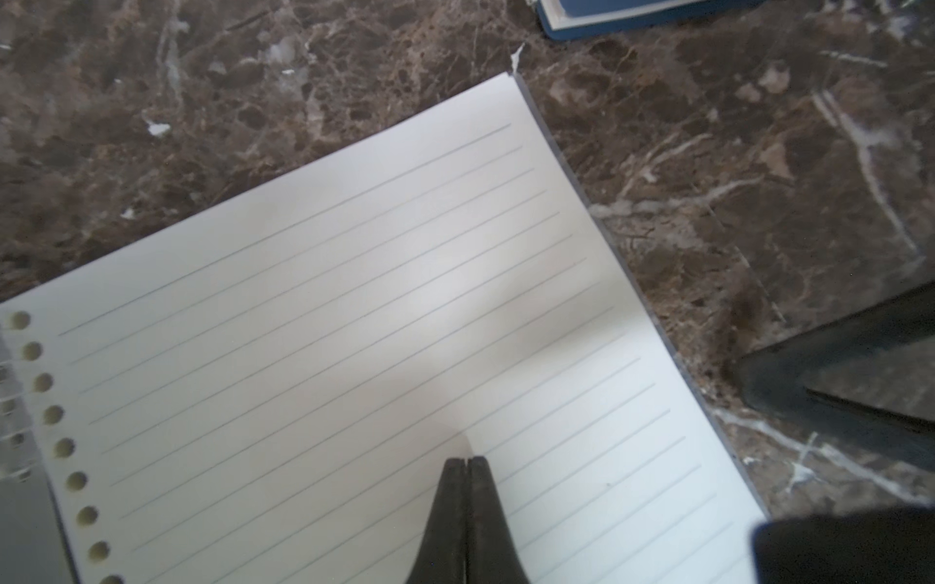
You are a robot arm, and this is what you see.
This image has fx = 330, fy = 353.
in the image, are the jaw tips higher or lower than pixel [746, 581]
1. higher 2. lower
1.
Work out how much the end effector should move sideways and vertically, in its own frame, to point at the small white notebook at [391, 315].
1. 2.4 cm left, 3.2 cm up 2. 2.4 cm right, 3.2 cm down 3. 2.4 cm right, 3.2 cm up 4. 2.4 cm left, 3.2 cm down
1.
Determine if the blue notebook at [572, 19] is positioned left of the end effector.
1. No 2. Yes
1.
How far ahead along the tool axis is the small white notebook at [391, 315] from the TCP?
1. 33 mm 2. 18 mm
1.
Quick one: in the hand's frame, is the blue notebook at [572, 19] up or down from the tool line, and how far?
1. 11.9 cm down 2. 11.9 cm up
2.
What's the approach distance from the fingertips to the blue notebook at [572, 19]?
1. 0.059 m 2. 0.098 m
2.
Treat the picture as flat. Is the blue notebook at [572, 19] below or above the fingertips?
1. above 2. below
1.
